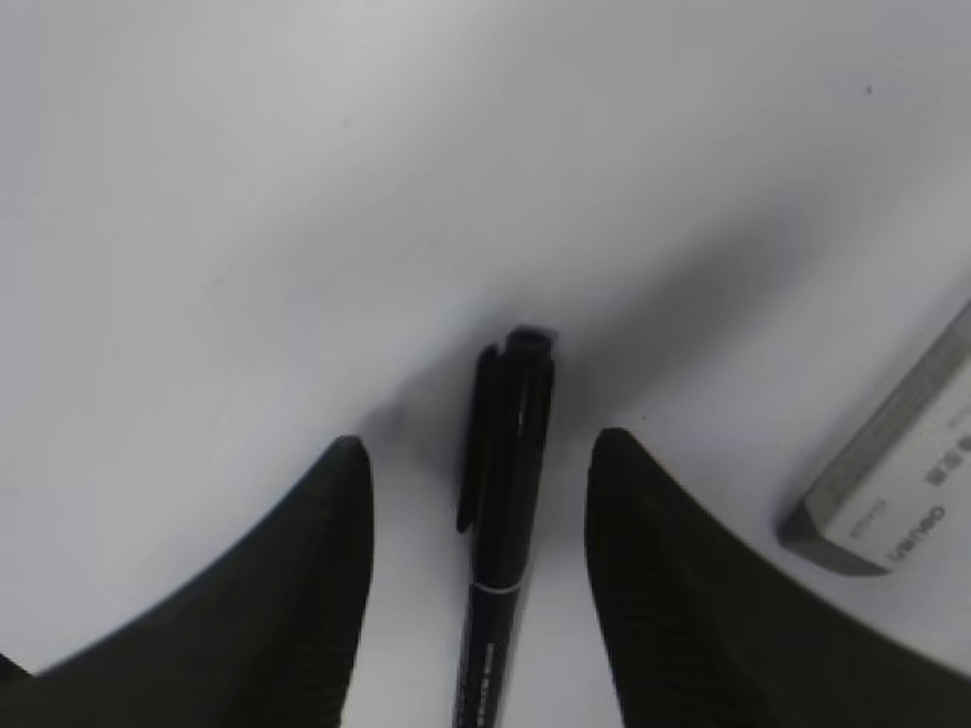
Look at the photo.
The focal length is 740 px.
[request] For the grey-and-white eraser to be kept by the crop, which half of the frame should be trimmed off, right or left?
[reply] Left
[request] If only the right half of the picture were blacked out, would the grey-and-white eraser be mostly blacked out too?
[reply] Yes
